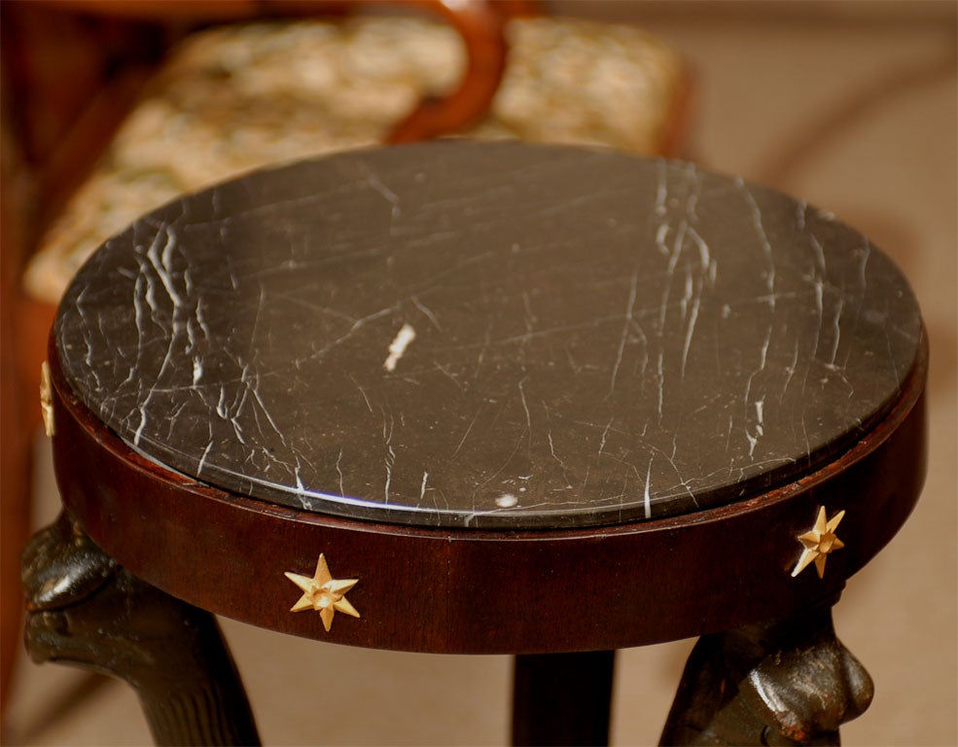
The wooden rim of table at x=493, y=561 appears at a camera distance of 35.2 in.
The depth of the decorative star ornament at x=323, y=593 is 36.0 in.
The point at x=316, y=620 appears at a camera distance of 36.5 in.
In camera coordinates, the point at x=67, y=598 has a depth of 41.5 in.
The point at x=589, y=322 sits 41.1 in from the camera.
